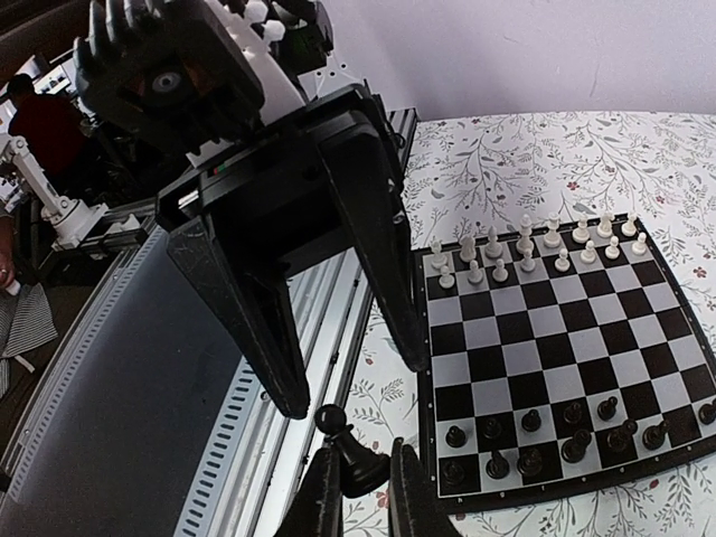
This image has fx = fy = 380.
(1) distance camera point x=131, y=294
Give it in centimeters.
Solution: 57.7 centimeters
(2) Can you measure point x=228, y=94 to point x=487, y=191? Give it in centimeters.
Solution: 45.5 centimeters
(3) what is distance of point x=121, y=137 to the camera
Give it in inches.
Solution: 107.5 inches
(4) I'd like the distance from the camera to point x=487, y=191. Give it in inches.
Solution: 19.4 inches
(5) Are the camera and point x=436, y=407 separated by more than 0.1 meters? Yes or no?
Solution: yes
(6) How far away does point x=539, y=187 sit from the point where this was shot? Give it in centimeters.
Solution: 46.9 centimeters
